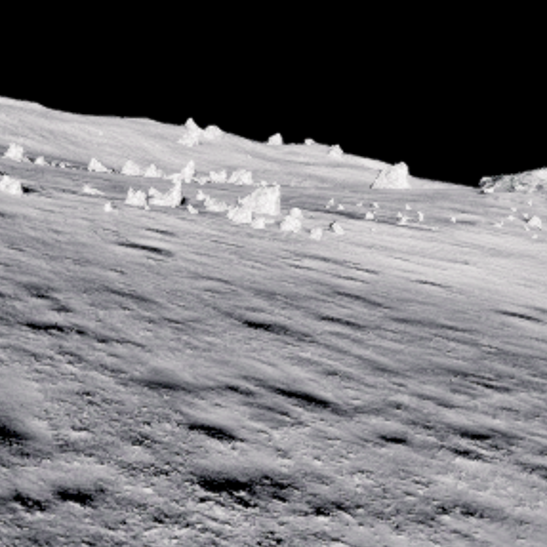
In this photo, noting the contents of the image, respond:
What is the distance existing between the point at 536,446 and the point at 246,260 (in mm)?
9878

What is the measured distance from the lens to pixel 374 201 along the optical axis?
37.8 metres

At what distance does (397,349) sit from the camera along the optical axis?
11577 mm

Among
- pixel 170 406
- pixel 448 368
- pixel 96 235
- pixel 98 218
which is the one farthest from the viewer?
pixel 98 218

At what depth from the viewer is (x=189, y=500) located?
4.92 meters

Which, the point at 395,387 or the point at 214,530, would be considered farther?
the point at 395,387

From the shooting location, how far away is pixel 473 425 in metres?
8.63

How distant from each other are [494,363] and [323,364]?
4.12 meters

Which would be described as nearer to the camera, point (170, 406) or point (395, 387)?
point (170, 406)

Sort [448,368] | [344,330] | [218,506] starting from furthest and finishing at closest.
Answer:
1. [344,330]
2. [448,368]
3. [218,506]

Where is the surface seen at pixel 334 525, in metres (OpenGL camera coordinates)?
(0.47, -2.13, -5.20)

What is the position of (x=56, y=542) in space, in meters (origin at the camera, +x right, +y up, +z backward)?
(-1.50, -1.86, -3.90)

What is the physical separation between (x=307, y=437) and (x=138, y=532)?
2.88m

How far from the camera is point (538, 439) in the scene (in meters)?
8.74

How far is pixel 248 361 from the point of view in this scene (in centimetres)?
894

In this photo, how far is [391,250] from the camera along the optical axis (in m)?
23.5

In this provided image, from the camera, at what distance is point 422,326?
13.8 m

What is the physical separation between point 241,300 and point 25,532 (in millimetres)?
8863

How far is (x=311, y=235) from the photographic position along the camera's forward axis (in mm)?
23002

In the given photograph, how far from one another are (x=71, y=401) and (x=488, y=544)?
4102 millimetres

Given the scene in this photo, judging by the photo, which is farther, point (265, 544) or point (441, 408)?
point (441, 408)

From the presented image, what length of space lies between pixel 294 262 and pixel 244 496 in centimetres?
1310

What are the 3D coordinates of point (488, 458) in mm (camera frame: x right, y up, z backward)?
(2418, -2193, -7651)
